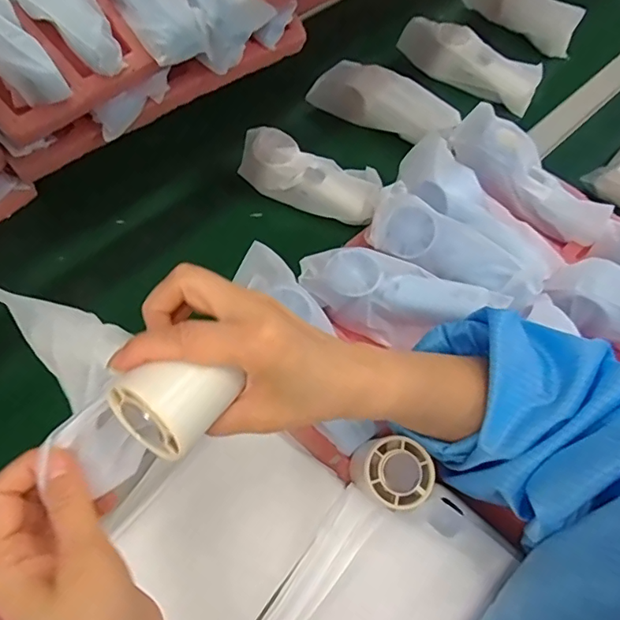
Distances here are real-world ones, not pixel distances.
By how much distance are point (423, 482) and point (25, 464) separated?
0.903 ft

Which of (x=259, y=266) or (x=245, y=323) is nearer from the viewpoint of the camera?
(x=245, y=323)

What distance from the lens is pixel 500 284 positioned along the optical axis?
50.7 cm

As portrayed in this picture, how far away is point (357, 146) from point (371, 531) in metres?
0.527

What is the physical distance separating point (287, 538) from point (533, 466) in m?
0.187

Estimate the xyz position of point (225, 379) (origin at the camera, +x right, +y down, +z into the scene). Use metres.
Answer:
(-0.046, 0.037, 0.274)

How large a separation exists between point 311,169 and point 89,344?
39.2 centimetres

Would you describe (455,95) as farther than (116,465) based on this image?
Yes

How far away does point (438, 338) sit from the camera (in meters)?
0.444

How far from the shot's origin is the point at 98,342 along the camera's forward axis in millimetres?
288

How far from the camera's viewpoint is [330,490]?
1.372 feet

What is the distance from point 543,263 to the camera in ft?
1.740

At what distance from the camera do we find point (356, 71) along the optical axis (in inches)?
27.16

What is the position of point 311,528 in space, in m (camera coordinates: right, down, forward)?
(0.000, 0.171, 0.406)

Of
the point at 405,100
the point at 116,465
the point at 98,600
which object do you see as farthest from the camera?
the point at 405,100

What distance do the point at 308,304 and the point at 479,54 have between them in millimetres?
503

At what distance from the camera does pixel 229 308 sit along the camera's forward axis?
0.270 metres

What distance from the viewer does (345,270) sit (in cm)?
49.3

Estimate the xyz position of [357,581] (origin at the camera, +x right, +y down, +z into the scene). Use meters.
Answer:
(0.035, 0.205, 0.394)

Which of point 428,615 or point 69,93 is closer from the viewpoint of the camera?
point 428,615

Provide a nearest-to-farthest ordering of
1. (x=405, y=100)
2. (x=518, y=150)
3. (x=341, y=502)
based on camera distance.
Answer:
(x=341, y=502) < (x=518, y=150) < (x=405, y=100)

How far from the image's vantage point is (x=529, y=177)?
1.870 feet

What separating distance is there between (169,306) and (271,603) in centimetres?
24.7
